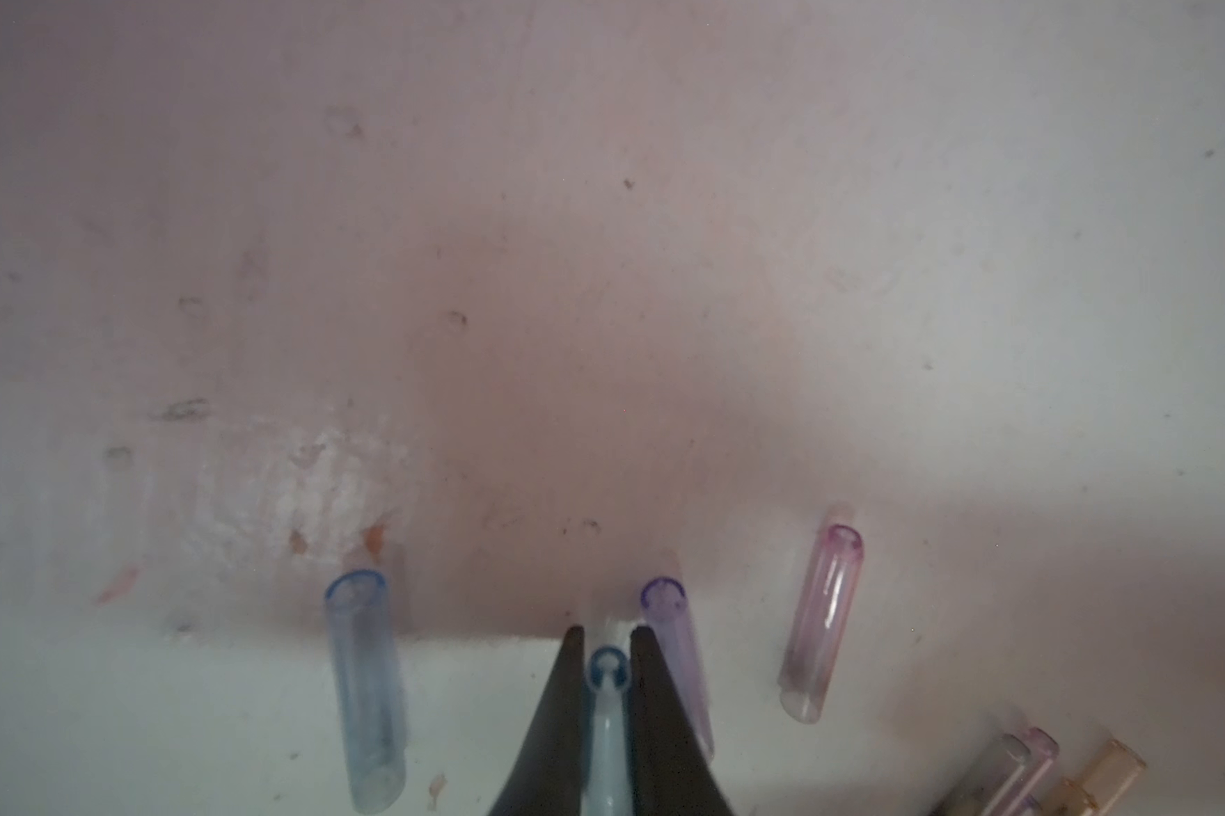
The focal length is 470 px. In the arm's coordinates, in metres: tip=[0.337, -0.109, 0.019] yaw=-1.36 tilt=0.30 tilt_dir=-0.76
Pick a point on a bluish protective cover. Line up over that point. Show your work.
Bluish protective cover: at (609, 678)
Where the gripper would land: (606, 655)
Gap right in the image ≈ 0.000 m
Gap up in the image ≈ -0.003 m
Image right, in the arm's axes = (cos(yaw), sin(yaw)) = (cos(-1.36), sin(-1.36)) = (0.209, -0.978)
Image up, in the arm's axes = (-sin(yaw), cos(yaw)) = (0.978, 0.209)
Move = gap right · image right + gap up · image up = 0.000 · (0.209, -0.978) + (-0.003) · (0.978, 0.209) = (-0.003, -0.001) m
Goal = tip + move = (0.337, -0.109) + (-0.003, -0.001) = (0.334, -0.110) m
Distance to move = √((-0.003)² + (-0.001)²) = 0.003 m
Lined up before the move (within 0.02 m)? 0.003 < 0.02, so yes
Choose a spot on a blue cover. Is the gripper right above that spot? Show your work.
Blue cover: at (364, 690)
Where the gripper would land: (606, 655)
Gap right in the image ≈ -0.047 m
Gap up in the image ≈ -0.005 m
Image right, in the arm's axes = (cos(yaw), sin(yaw)) = (cos(-1.36), sin(-1.36)) = (0.209, -0.978)
Image up, in the arm's axes = (-sin(yaw), cos(yaw)) = (0.978, 0.209)
Move = gap right · image right + gap up · image up = -0.047 · (0.209, -0.978) + (-0.005) · (0.978, 0.209) = (-0.015, 0.045) m
Goal = tip + move = (0.337, -0.109) + (-0.015, 0.045) = (0.322, -0.064) m
Distance to move = √((-0.015)² + 0.045²) = 0.047 m
Lined up (within 0.02 m)? 0.047 ≥ 0.02, so no
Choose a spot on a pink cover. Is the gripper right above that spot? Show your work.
Pink cover: at (824, 621)
Where the gripper would land: (606, 655)
Gap right in the image ≈ 0.058 m
Gap up in the image ≈ -0.009 m (as if seen from straight overhead; perspective puts the point's pixel above the landing spot)
Image right, in the arm's axes = (cos(yaw), sin(yaw)) = (cos(-1.36), sin(-1.36)) = (0.209, -0.978)
Image up, in the arm's axes = (-sin(yaw), cos(yaw)) = (0.978, 0.209)
Move = gap right · image right + gap up · image up = 0.058 · (0.209, -0.978) + (-0.009) · (0.978, 0.209) = (0.003, -0.059) m
Goal = tip + move = (0.337, -0.109) + (0.003, -0.059) = (0.340, -0.168) m
Distance to move = √(0.003² + (-0.059)²) = 0.059 m
Lined up (within 0.02 m)? 0.059 ≥ 0.02, so no
